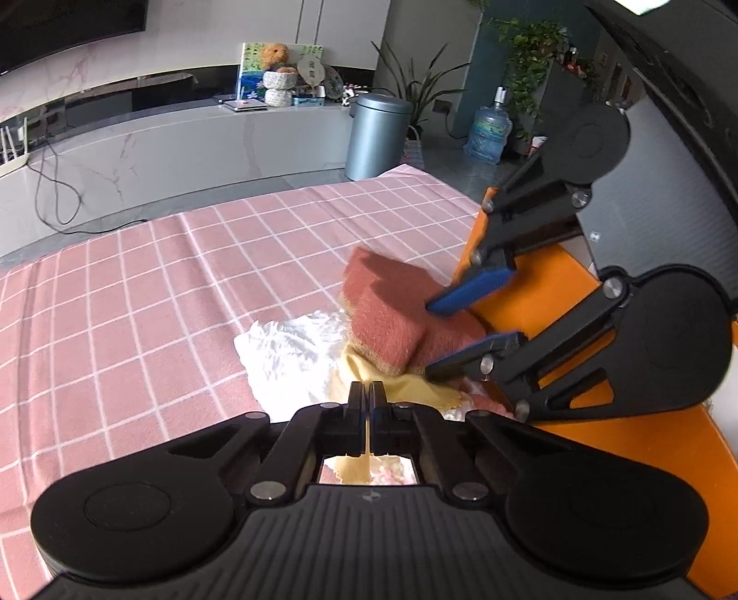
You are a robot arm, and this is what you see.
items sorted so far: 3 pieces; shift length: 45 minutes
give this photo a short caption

gripper reaching for crumpled cloths

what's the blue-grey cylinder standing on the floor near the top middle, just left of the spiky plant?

a trash can

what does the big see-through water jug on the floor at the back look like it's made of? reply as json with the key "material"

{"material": "plastic"}

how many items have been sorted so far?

3 pieces

Give me the depth of the pink cloth @ (152, 296). I need it in mm. Answer in JSON.

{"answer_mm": 240}

